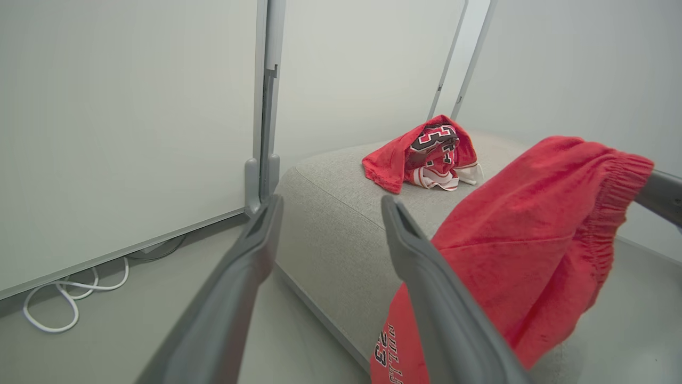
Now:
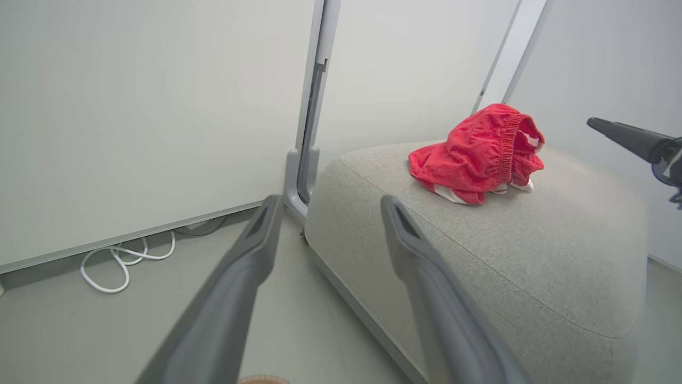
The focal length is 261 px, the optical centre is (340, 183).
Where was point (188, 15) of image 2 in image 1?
[115, 27]
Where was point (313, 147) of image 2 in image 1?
[272, 155]
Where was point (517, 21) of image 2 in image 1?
[467, 17]
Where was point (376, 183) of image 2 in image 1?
[330, 190]
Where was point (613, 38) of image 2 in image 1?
[555, 29]
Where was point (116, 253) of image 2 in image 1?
[63, 287]
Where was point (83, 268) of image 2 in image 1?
[26, 307]
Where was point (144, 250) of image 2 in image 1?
[94, 282]
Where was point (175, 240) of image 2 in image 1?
[128, 266]
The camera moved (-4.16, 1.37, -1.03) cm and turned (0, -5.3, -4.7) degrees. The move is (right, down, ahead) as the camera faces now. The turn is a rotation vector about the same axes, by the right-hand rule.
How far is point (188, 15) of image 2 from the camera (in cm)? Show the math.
Same point in image 1: (115, 27)
Lens distortion: too large to triangulate
Estimated depth ≈ 46.7 cm
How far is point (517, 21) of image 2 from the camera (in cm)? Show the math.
Same point in image 1: (467, 17)
Lens distortion: small
Without the rotation = (467, 17) rotated by (0, 5.3, 4.7) degrees = (513, 21)
Parallax in x = 513 - 517 = -4 px, too small to triangulate
Estimated depth ≈ 119.8 cm
